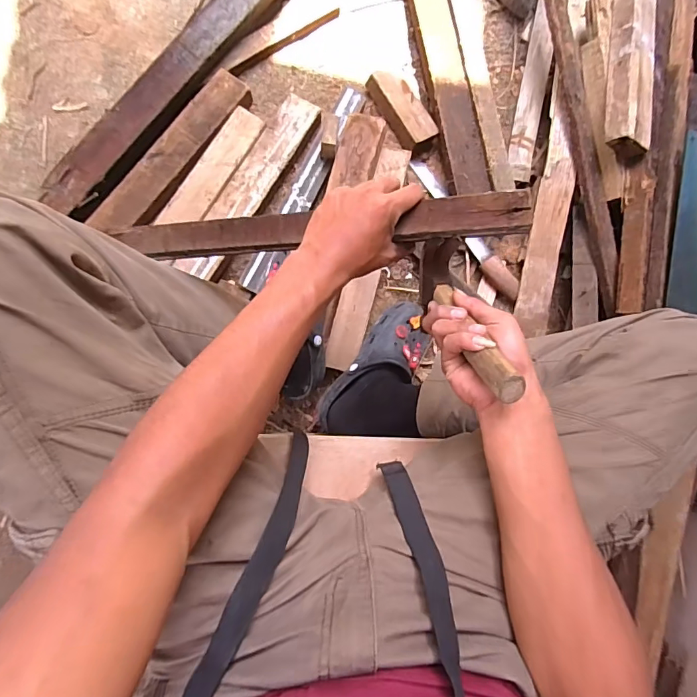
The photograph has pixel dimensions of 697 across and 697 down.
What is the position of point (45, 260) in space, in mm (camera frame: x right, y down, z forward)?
(-206, -61, 330)

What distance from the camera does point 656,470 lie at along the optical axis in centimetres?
42.2

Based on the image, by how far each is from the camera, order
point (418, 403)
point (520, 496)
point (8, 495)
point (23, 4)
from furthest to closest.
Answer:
point (23, 4)
point (418, 403)
point (520, 496)
point (8, 495)

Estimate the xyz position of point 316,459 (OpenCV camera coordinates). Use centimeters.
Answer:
(-3.3, 12.2, 52.8)

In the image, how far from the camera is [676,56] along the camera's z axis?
2.276 ft

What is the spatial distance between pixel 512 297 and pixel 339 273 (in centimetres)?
47.1

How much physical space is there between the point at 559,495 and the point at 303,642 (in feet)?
0.74

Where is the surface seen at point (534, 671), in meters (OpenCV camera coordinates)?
(0.144, 0.247, 0.357)

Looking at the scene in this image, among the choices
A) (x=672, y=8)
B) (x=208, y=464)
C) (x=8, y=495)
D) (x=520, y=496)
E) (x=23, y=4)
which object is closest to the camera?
(x=208, y=464)

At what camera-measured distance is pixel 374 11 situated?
82.3cm

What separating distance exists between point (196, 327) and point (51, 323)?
0.18m

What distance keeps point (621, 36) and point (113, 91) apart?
0.85 metres

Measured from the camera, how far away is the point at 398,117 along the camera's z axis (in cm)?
79.5

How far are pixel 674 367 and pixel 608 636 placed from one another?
0.26 metres

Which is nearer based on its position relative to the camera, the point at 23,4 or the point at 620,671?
the point at 620,671

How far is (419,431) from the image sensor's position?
0.62 meters

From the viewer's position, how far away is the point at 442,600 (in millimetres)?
360

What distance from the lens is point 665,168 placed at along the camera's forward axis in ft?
2.17

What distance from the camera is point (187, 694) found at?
0.34 metres

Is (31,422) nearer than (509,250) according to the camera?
Yes

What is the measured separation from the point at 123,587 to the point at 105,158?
2.316 feet

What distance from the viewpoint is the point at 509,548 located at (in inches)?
15.04
